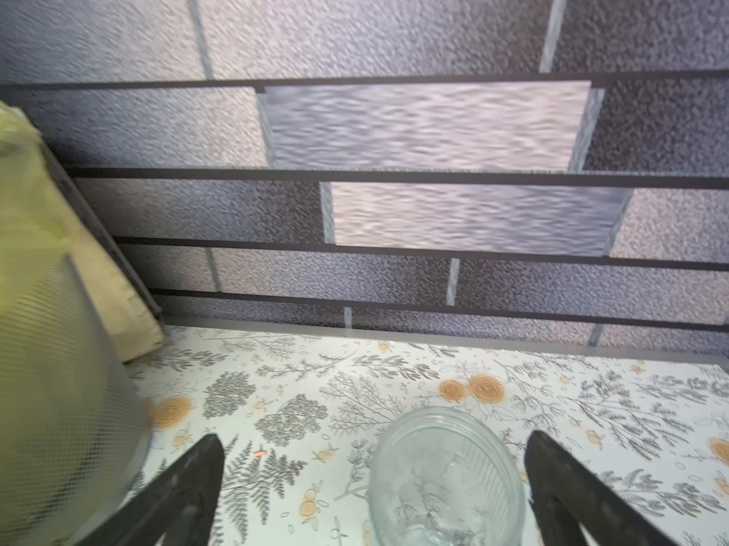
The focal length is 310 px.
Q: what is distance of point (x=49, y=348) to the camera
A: 203 millimeters
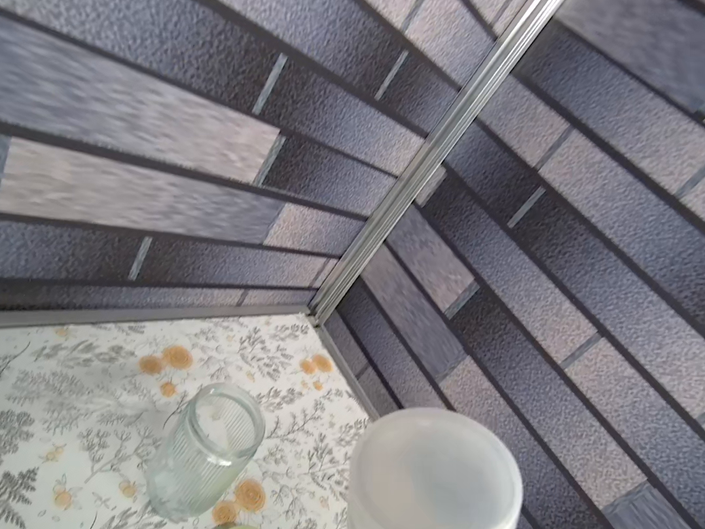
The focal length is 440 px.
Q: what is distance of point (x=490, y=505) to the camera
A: 124 millimeters
